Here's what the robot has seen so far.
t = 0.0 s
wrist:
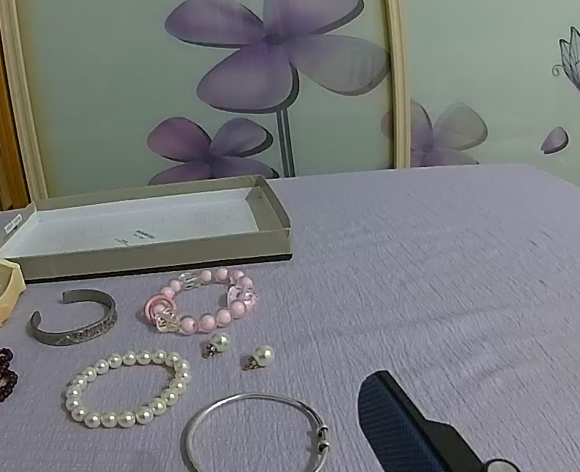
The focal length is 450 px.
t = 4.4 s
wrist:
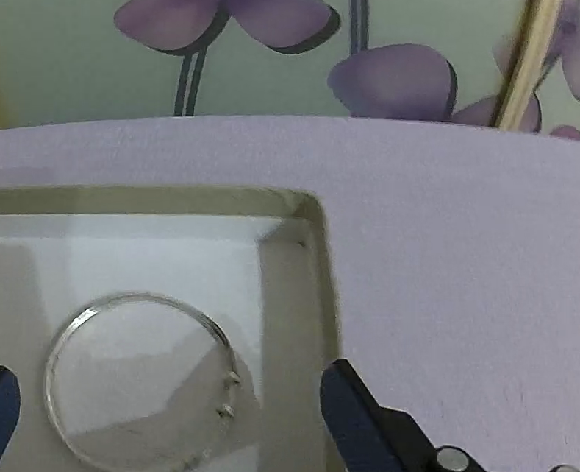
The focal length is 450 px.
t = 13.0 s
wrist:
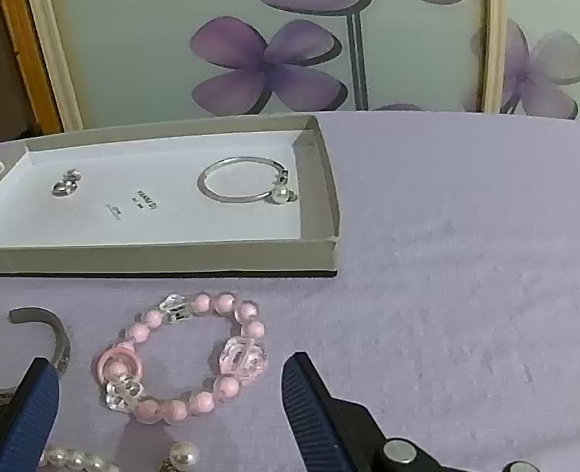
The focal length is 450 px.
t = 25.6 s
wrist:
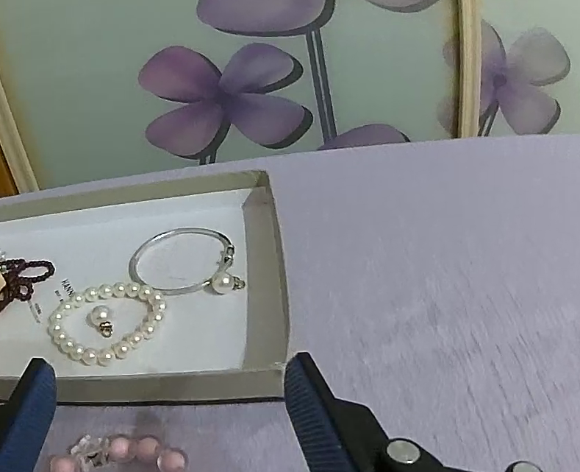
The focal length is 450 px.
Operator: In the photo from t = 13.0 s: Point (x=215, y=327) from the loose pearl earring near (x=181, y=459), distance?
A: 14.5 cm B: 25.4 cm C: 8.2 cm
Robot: C: 8.2 cm
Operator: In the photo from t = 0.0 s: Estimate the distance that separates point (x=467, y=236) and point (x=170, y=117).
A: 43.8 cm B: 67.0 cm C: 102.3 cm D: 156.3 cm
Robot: B: 67.0 cm
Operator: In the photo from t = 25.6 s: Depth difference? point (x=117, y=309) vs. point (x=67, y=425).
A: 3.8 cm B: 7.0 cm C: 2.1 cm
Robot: B: 7.0 cm
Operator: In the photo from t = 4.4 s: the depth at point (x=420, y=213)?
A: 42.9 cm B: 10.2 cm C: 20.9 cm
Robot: C: 20.9 cm
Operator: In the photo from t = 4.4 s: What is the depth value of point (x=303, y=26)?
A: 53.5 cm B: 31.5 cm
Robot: A: 53.5 cm
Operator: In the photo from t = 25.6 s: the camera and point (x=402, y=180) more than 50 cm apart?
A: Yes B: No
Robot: B: No
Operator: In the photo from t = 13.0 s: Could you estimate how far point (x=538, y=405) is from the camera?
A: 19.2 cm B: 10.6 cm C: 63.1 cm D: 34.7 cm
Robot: A: 19.2 cm
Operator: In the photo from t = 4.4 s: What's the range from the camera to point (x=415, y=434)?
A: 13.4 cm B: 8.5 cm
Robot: B: 8.5 cm
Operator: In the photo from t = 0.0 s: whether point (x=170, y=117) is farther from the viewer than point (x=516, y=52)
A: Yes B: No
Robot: B: No
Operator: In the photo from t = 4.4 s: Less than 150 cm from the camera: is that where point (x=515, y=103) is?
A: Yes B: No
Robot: A: Yes
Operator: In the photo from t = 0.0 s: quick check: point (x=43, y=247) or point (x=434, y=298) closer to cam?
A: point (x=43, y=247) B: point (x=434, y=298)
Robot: B: point (x=434, y=298)
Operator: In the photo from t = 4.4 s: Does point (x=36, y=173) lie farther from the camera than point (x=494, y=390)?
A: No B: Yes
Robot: B: Yes
